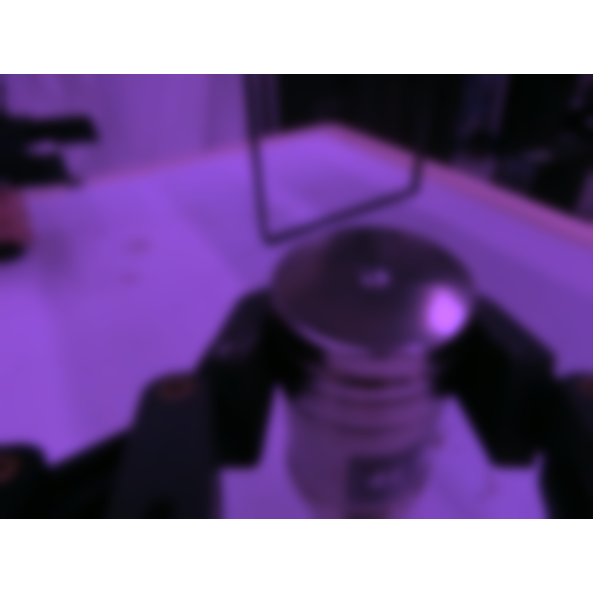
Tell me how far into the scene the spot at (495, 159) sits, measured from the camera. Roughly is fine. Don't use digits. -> Ninety inches.
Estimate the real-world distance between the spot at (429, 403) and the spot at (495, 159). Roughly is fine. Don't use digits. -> One hundred three inches.
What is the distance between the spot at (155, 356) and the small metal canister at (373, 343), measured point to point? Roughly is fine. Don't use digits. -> Nine inches.
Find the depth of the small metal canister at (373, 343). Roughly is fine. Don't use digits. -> Three inches.
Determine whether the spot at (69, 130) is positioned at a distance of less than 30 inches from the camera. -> Yes.
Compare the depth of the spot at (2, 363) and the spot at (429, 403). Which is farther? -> The spot at (2, 363).
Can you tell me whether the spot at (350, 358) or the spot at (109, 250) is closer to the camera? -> The spot at (350, 358).
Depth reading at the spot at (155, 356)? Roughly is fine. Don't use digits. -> Eleven inches.
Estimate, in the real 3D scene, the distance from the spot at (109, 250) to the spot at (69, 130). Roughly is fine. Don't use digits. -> Four inches.
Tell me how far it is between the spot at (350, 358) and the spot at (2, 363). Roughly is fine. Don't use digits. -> Twelve inches.
